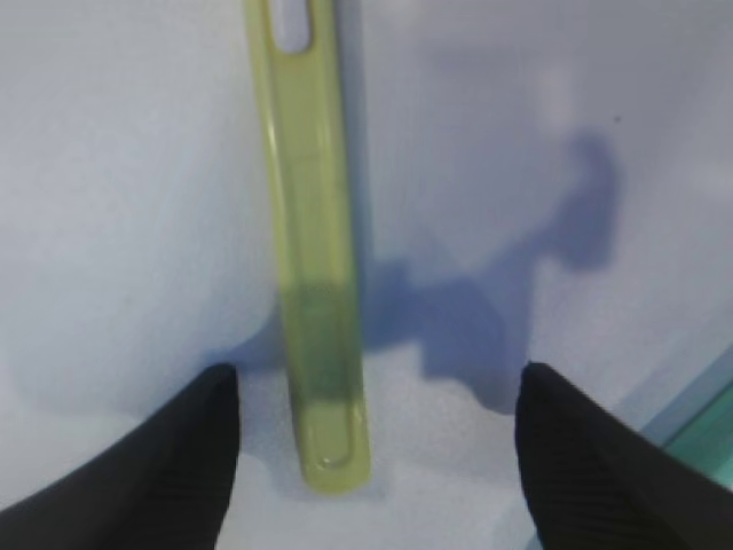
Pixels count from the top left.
Figure out whether the spot at (590, 471) or the spot at (170, 338) is nearer the camera.
1. the spot at (590, 471)
2. the spot at (170, 338)
1.
Tell me the distance from the camera to the spot at (424, 366).
1. 7.0 cm
2. 19.9 cm
3. 11.8 cm
3.
Please give distance of the spot at (170, 338) from the spot at (675, 40).
1. 21.6 cm
2. 5.7 cm
3. 11.1 cm
3.
What's the spatial distance between the spot at (424, 366) and the spot at (313, 36)?
1. 6.8 cm
2. 4.2 cm
1.
distance from camera to the spot at (474, 509)?
1. 37.7 cm
2. 12.9 cm
3. 7.6 cm
4. 22.1 cm
2.
Please report the distance between the lens and the spot at (572, 248).
1. 11.4 cm
2. 43.0 cm
3. 22.2 cm
4. 5.9 cm
1.
I'd like the distance from the camera to the spot at (675, 40).
1. 10.5 cm
2. 21.9 cm
1.
Please give distance of the spot at (572, 248) from the spot at (474, 509).
1. 6.3 cm
2. 4.5 cm
1.
